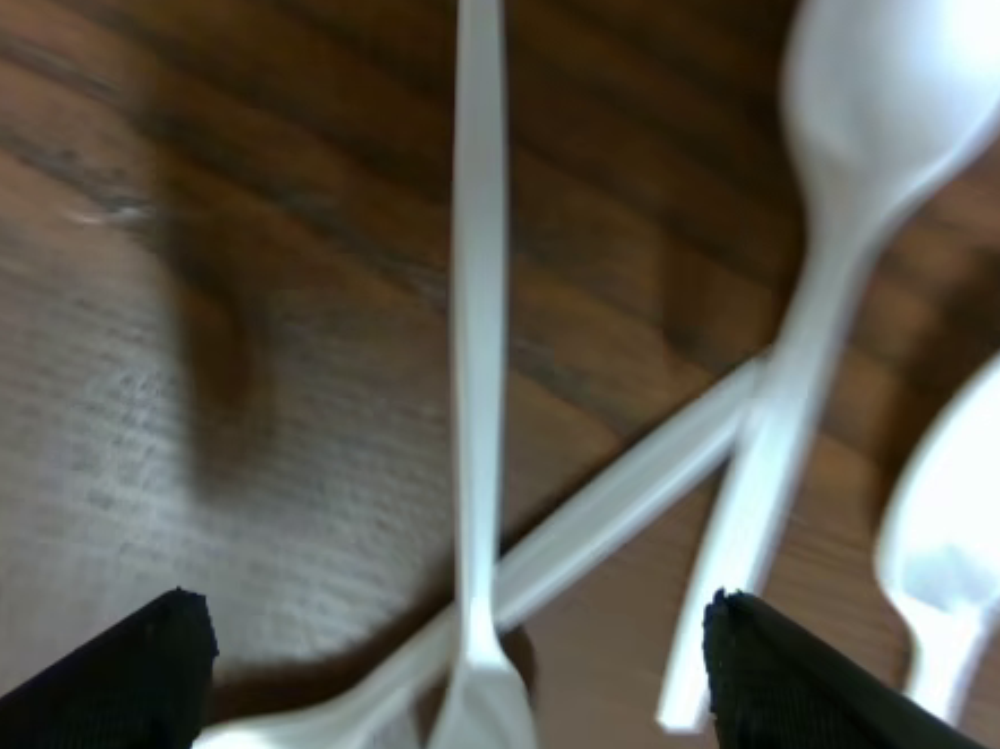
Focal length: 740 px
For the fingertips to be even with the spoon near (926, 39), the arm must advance 4.3 centimeters.
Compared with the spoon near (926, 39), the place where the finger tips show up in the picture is lower.
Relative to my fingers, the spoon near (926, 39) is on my right.
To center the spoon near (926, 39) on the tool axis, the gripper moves 6.8 centimeters right and 6.9 centimeters up.
